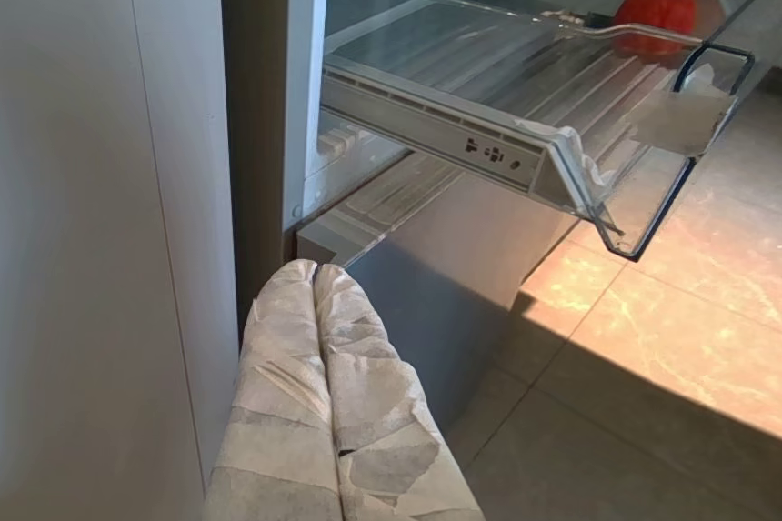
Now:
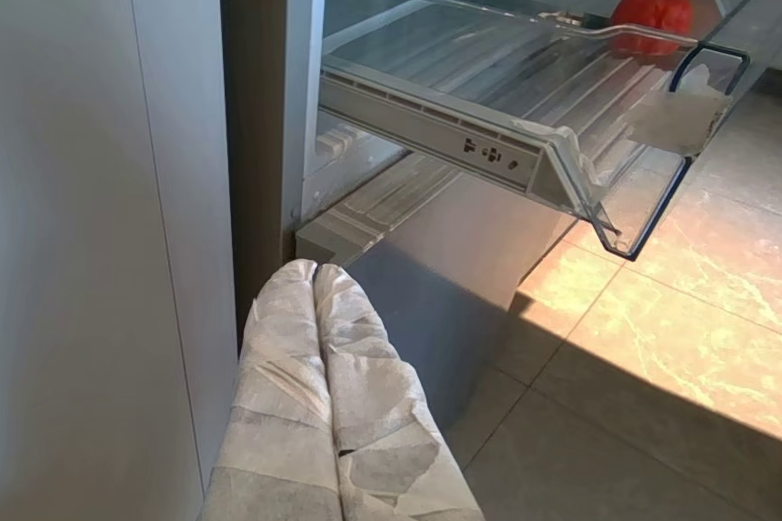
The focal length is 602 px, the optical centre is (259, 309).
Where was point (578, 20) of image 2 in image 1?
[582, 19]
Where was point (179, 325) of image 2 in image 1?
[180, 326]
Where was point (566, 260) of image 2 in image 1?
[568, 259]
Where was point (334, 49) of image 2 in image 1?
[335, 48]
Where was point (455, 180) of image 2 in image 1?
[457, 180]
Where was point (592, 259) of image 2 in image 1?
[595, 259]
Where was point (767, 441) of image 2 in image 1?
[771, 441]
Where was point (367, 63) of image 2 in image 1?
[369, 62]
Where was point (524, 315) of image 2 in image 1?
[526, 314]
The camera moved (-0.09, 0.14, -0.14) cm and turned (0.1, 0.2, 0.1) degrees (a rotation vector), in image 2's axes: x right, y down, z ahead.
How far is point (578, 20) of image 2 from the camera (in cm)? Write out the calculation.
Same point in image 1: (582, 19)
Lens distortion: small
Without the rotation = (582, 19) rotated by (-0.1, -0.2, -0.1) degrees = (579, 20)
Parallax in x = 579 - 578 = 1 px, too small to triangulate
Depth ≈ 76.7 cm
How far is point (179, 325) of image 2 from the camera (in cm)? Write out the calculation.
Same point in image 1: (180, 326)
Lens distortion: small
Without the rotation = (180, 326) rotated by (-0.1, -0.2, -0.1) degrees = (178, 327)
Parallax in y = 327 - 325 = 2 px, too small to triangulate
Depth ≈ 52.8 cm
